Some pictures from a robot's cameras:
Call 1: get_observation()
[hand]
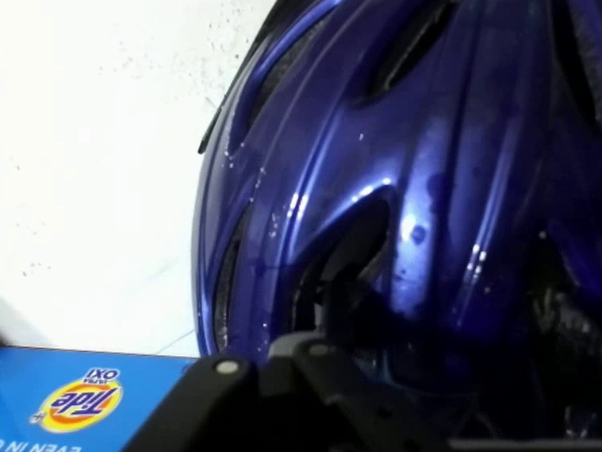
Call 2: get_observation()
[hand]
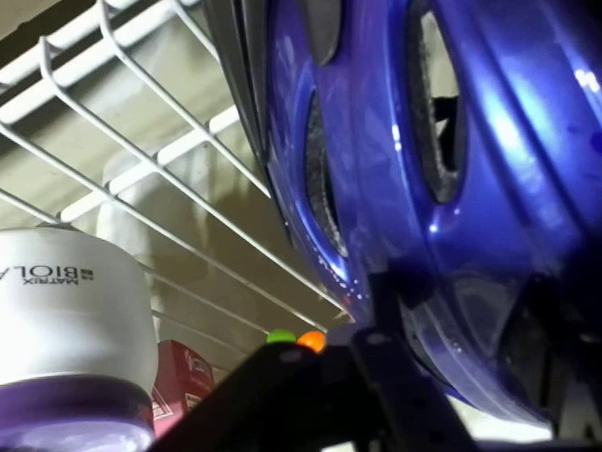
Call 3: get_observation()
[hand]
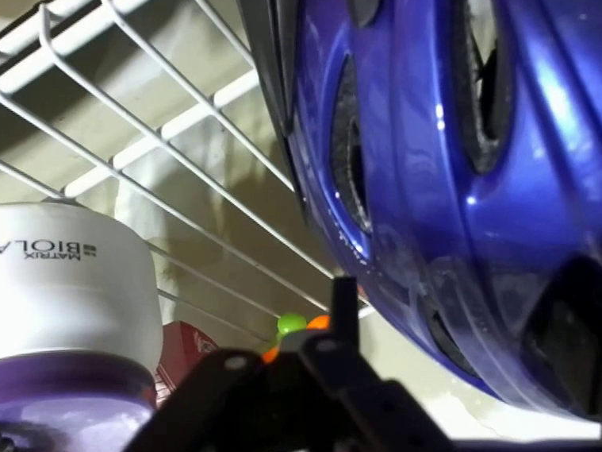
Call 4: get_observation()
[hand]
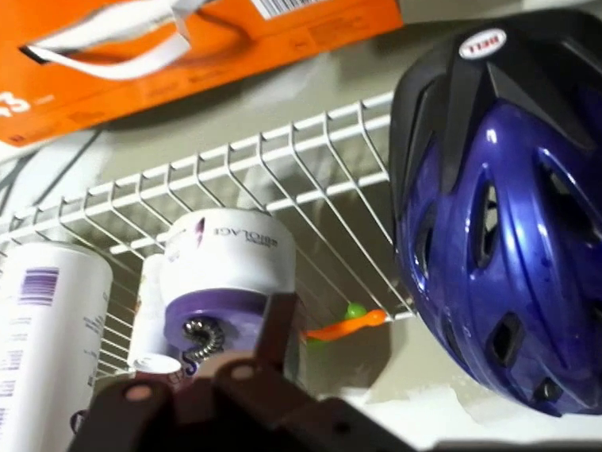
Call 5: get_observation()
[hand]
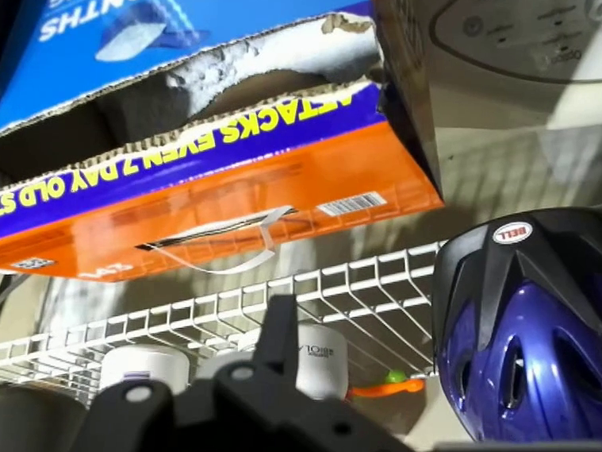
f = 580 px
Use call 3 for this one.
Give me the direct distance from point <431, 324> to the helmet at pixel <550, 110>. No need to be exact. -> I get 3 inches.
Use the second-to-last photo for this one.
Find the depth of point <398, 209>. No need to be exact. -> The camera is 14 inches from point <398, 209>.
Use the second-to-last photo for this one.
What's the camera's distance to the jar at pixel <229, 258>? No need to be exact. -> Around 16 inches.
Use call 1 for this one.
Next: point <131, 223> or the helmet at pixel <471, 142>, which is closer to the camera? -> the helmet at pixel <471, 142>
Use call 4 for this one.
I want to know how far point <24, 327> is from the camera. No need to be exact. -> It's 17 inches away.
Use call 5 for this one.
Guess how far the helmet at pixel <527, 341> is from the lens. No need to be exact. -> The helmet at pixel <527, 341> sits about 14 inches away.
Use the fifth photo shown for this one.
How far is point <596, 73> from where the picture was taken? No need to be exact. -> Point <596, 73> sits about 19 inches away.
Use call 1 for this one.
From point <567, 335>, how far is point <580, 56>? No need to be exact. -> Just about 3 inches.
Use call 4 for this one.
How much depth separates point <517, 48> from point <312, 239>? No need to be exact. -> Looks like 8 inches.
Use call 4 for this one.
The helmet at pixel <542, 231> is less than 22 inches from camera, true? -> Yes.
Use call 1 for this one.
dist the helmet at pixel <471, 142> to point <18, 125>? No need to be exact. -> ~11 inches
